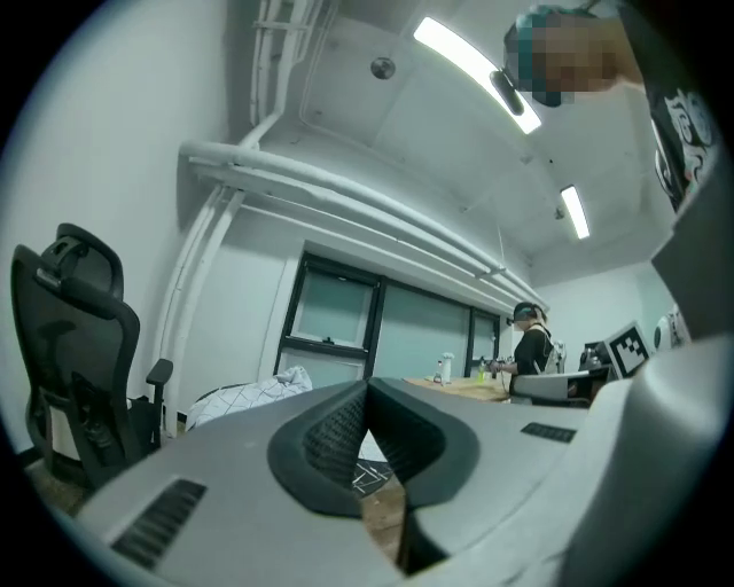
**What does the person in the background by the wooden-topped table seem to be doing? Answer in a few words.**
Handling items at the table

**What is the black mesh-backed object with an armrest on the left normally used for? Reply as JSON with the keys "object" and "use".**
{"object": "office chair", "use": "sitting on"}

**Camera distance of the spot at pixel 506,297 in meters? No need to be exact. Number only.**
2.5

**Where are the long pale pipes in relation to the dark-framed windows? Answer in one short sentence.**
The pipes run along the wall above the windows.

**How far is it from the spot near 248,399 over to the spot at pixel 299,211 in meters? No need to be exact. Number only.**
1.4

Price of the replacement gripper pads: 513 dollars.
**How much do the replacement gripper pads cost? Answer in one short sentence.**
The replacement gripper pads cost 513 dollars.

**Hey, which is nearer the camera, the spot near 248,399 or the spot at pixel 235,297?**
spot near 248,399

